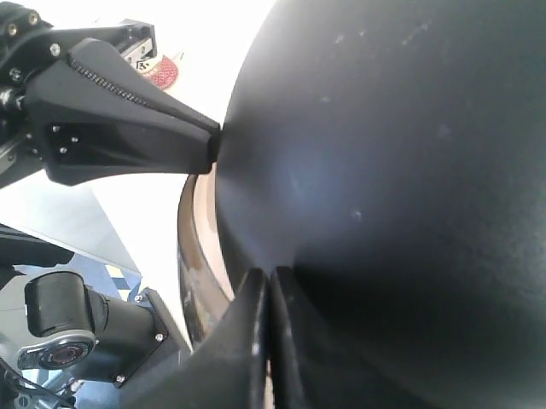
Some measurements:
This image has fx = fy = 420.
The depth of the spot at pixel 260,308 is 3.6 in.
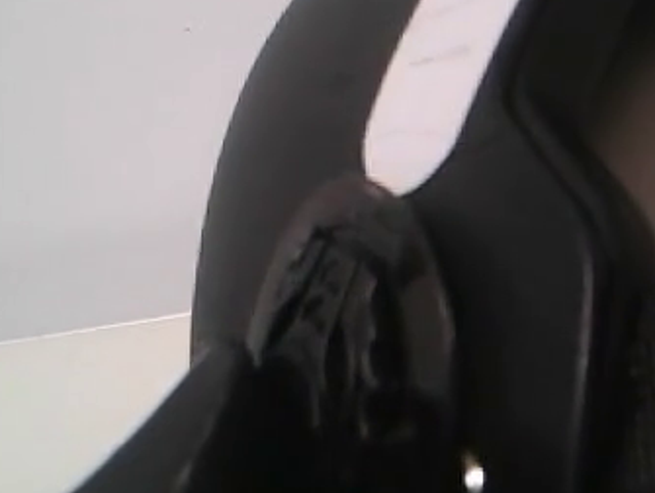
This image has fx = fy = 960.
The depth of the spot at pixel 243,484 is 4.0 in.
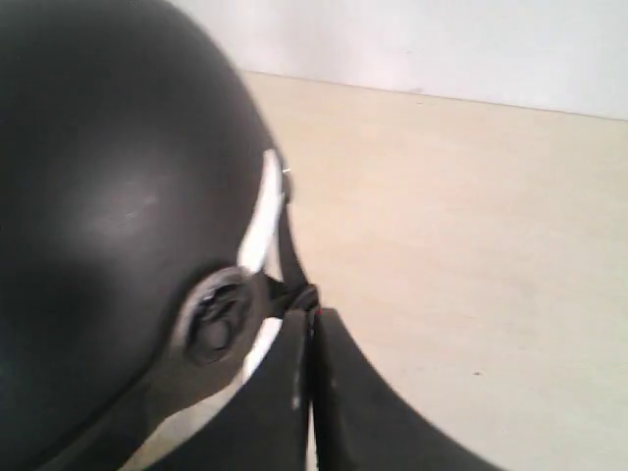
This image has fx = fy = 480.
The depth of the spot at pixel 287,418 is 2.8 in.
